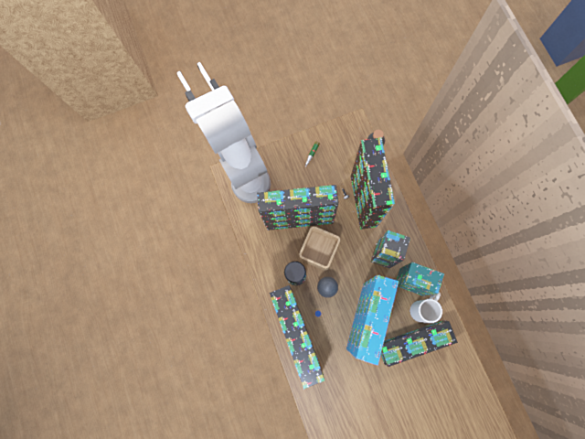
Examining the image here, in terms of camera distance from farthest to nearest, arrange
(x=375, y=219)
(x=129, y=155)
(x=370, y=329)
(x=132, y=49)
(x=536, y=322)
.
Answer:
1. (x=129, y=155)
2. (x=132, y=49)
3. (x=536, y=322)
4. (x=375, y=219)
5. (x=370, y=329)

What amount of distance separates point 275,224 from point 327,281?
240 mm

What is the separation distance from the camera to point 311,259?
1392 millimetres

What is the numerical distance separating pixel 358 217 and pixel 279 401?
1.13 meters

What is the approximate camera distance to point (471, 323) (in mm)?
2090

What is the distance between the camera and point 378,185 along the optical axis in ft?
3.68

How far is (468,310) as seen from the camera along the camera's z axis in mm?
2104

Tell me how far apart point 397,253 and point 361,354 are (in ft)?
0.97

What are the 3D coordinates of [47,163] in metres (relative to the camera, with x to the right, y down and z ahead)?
(-1.359, -0.312, 2.364)

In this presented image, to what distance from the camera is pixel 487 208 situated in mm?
1634

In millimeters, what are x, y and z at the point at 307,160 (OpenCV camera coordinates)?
(52, -202, 1457)

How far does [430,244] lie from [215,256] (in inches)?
43.86

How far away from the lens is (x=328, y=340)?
1.34 metres

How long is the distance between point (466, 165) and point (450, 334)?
719mm

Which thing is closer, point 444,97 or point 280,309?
point 280,309

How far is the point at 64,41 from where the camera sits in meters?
1.82

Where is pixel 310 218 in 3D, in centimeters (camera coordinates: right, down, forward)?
(5.5, -0.4, 130.2)

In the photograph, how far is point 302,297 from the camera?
136.9 centimetres

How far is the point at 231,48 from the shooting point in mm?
2479

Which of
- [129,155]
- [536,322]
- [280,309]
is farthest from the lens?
[129,155]

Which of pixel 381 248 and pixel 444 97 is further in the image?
pixel 444 97

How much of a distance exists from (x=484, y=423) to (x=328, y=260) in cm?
66.9
